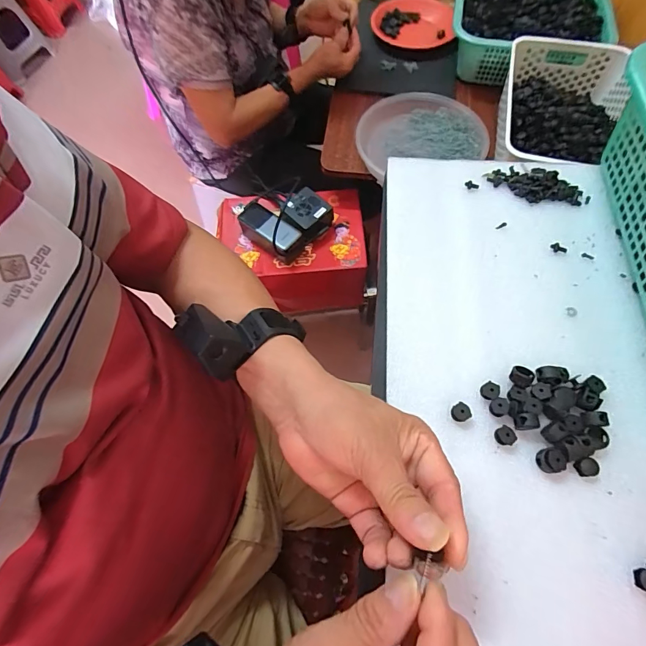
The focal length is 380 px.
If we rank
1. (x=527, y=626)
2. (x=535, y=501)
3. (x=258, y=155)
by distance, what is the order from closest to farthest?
(x=527, y=626)
(x=535, y=501)
(x=258, y=155)

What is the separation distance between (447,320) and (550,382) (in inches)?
3.69

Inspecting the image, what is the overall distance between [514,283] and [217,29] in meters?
0.712

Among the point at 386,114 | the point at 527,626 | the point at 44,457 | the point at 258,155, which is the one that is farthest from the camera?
the point at 258,155

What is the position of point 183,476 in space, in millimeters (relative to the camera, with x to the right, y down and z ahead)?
(-117, 130, 322)

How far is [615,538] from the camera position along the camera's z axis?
0.260 metres

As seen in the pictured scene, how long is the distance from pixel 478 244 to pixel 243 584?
418mm

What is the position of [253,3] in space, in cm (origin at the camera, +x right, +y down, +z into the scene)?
(-15.1, -69.9, 84.2)

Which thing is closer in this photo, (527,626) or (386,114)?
(527,626)

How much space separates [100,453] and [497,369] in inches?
11.89

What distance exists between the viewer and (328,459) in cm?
23.6

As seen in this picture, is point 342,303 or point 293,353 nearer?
point 293,353

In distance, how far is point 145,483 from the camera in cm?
28.6

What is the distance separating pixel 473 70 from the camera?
81.7 centimetres

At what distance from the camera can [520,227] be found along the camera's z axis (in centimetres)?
38.1

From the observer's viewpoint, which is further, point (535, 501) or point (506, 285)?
point (506, 285)

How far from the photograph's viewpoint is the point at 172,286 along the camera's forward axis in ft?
1.128

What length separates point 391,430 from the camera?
0.781 ft

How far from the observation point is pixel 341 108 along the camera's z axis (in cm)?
82.0

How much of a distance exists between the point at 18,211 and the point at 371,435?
240mm

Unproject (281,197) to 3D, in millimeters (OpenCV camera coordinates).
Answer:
(-86, -261, 797)

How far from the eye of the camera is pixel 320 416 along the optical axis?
0.239 meters

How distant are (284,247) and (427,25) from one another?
0.723 meters
